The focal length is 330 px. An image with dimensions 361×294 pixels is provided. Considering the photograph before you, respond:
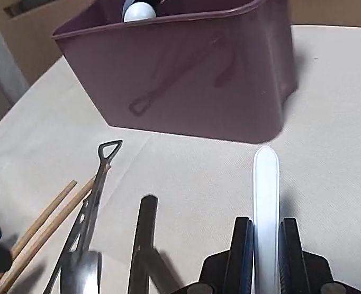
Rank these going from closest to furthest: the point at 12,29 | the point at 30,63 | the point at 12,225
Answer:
1. the point at 12,225
2. the point at 12,29
3. the point at 30,63

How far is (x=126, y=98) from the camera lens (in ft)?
0.868

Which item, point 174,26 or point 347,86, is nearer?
point 174,26

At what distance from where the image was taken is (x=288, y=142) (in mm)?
221

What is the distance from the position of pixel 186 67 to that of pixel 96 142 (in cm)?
14.1

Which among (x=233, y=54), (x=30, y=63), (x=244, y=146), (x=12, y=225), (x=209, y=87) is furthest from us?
(x=30, y=63)

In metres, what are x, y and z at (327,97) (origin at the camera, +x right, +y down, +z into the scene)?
(0.115, -0.040, 0.237)

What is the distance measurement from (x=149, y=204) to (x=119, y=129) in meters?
0.103

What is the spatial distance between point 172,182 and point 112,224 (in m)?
0.053

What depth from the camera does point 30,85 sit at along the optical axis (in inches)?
28.48

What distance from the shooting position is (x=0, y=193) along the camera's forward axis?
31.4 cm

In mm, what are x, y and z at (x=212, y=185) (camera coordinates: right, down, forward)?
(21, 26, 218)

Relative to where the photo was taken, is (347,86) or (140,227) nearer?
(140,227)

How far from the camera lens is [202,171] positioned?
23.2cm

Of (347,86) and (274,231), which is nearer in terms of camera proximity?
(274,231)

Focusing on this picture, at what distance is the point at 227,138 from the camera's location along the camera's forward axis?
0.789ft

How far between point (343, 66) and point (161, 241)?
0.209 meters

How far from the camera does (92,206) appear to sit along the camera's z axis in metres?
0.247

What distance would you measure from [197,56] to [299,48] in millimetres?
153

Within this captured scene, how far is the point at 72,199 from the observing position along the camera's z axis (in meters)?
0.262

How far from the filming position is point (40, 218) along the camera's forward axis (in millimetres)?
260

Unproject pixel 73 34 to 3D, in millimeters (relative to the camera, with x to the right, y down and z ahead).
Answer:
(-86, -84, 234)

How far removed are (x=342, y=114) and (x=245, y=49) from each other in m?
0.099
